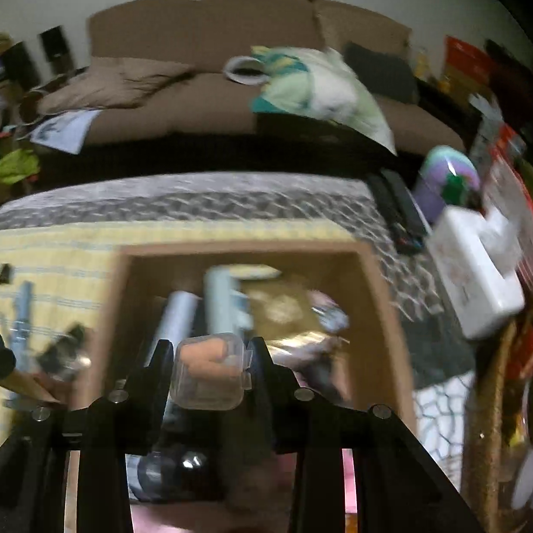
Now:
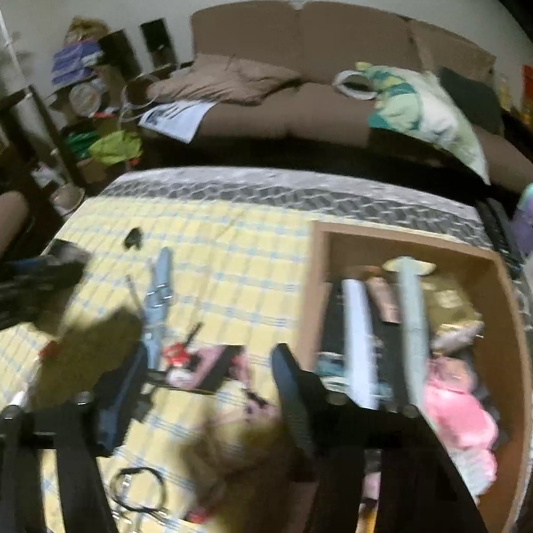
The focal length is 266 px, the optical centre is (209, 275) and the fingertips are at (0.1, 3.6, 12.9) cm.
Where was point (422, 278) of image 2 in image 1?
[255, 286]
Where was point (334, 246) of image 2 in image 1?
[145, 266]
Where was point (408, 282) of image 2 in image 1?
[220, 297]
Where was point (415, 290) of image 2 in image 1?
[228, 307]
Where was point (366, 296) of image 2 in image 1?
[192, 312]
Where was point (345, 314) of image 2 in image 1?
[160, 335]
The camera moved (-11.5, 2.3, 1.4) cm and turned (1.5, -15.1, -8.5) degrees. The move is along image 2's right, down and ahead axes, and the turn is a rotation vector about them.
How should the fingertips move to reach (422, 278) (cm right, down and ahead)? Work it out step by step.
Same point in image 1: (255, 286)
Lens distortion: too large to triangulate
Depth by eye ≈ 20.3 cm
Right of the camera ≈ 21.3 cm
Down from the camera ≈ 0.3 cm
From the fingertips = (right, down, depth) - fingertips = (21.3, 0.3, 20.3) - (0.1, 3.6, 12.9) = (21.2, -3.3, 7.4) cm
Would the fingertips close on that exact spot? no
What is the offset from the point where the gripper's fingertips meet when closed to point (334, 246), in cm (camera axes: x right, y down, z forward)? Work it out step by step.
Same point in image 1: (145, 266)
Lens distortion: too large to triangulate
Depth by eye ≈ 23.7 cm
Right of the camera ≈ 12.1 cm
Down from the camera ≈ -2.9 cm
From the fingertips = (right, down, depth) - fingertips = (12.1, -2.9, 23.7) - (0.1, 3.6, 12.9) = (12.0, -6.5, 10.8) cm
Would the fingertips close on that exact spot? no
